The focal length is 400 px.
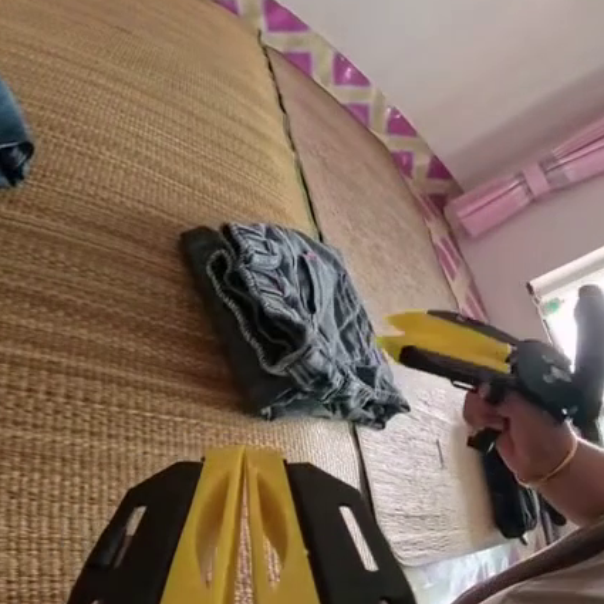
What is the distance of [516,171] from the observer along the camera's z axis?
2851mm

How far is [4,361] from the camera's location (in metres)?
0.346

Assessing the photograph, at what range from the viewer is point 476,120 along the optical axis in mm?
2821

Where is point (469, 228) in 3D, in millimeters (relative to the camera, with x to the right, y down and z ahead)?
(1308, -642, 3128)

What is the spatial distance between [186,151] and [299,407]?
0.577 m

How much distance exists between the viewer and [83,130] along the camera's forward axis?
0.636m

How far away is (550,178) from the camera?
8.805 ft

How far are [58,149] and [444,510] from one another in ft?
3.791

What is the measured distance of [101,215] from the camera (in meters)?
0.559

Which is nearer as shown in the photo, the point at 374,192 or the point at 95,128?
the point at 95,128

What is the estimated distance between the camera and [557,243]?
269.2 centimetres

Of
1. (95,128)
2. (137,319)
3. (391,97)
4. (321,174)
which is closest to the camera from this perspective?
(137,319)

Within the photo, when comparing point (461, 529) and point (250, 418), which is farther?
point (461, 529)

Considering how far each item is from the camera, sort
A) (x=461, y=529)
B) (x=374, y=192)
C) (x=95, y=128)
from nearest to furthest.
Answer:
(x=95, y=128)
(x=461, y=529)
(x=374, y=192)

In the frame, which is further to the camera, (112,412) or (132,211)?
(132,211)

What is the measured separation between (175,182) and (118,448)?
51.8cm

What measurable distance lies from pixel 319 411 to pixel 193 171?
0.531 meters

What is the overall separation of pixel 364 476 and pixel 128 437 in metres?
0.482

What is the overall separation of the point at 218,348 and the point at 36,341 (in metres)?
0.263

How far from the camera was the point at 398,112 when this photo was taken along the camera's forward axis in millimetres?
2717

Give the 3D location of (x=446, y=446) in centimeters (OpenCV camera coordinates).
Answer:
(45.1, 40.9, 112.5)

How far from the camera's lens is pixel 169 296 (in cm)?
56.8

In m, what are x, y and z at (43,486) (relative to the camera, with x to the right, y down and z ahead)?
(-0.251, 0.162, 0.303)
